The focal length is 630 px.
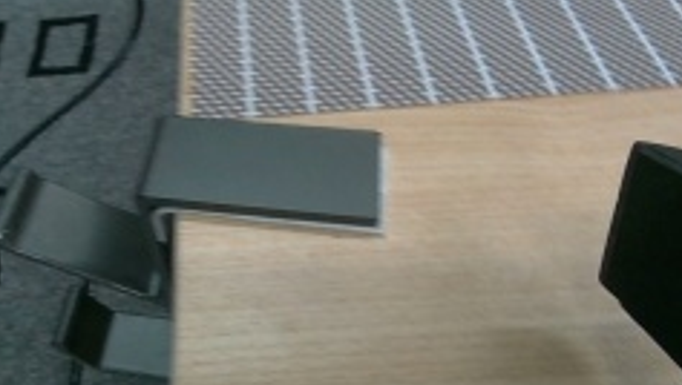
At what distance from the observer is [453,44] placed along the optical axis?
0.146 m

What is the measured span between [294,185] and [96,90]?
938 millimetres

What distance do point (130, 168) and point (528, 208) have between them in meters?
0.830

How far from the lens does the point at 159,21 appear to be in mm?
1059

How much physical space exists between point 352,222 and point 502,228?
2.7 centimetres

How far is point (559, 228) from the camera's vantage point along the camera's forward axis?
0.121 metres

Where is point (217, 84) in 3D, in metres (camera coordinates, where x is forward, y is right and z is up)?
(0.134, -0.027, 0.024)

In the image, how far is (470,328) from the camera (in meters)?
0.109

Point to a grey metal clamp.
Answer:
(266, 173)

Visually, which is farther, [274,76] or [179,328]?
[274,76]

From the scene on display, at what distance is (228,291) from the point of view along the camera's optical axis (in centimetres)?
10.8

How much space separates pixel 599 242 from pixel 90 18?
1100 mm

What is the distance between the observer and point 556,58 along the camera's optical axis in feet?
0.477

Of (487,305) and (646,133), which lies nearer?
(487,305)

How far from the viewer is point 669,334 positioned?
87 millimetres

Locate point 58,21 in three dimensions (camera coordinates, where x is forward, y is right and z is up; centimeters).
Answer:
(103.6, -50.3, 30.5)

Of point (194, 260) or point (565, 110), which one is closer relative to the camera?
point (194, 260)

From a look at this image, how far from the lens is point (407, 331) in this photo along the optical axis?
107 mm
